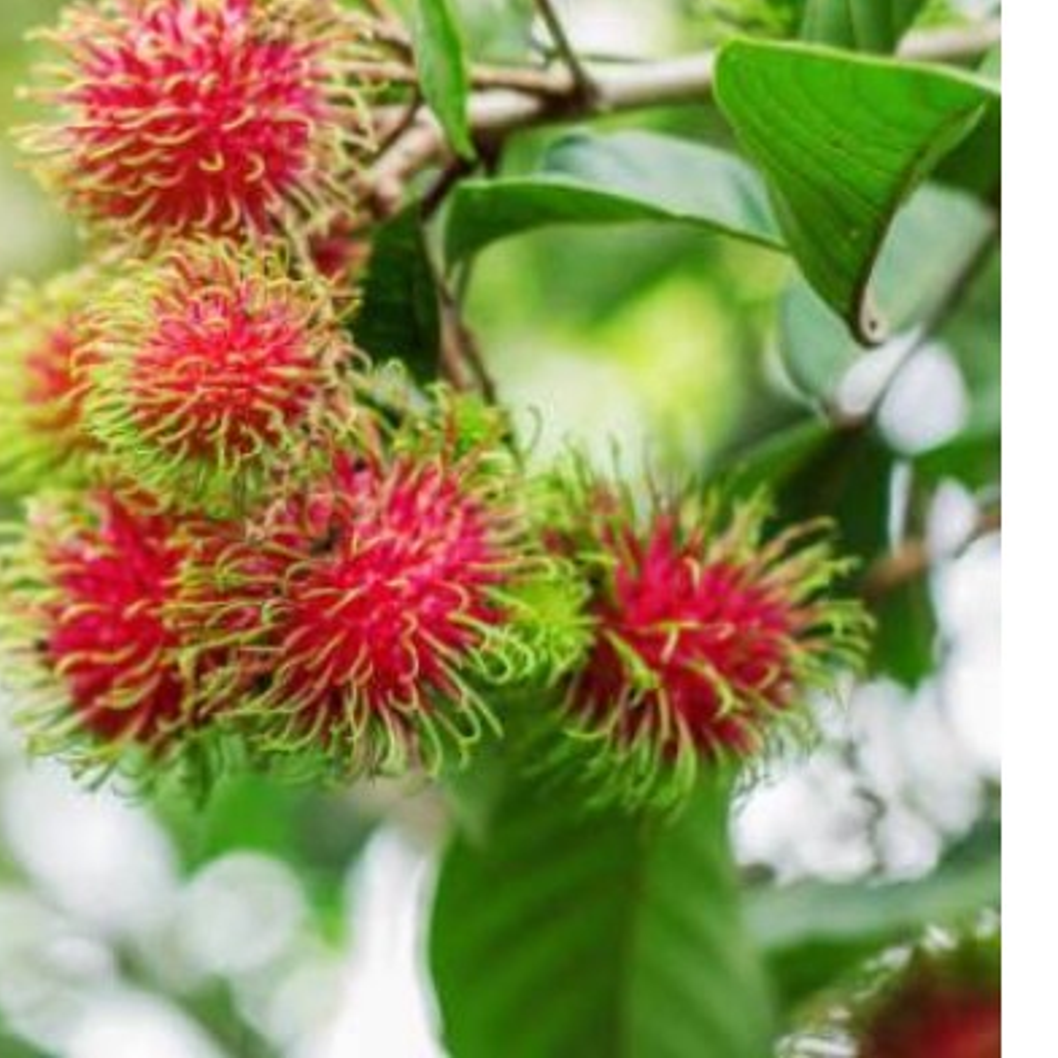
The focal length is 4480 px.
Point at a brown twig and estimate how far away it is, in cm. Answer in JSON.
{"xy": [605, 98], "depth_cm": 82.1}
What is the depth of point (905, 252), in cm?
94.2
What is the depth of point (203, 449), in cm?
73.7
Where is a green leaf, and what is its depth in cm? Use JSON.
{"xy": [616, 195], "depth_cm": 77.6}
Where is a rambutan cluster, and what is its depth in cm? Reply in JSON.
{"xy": [317, 462], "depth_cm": 75.0}
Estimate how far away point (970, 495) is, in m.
0.975
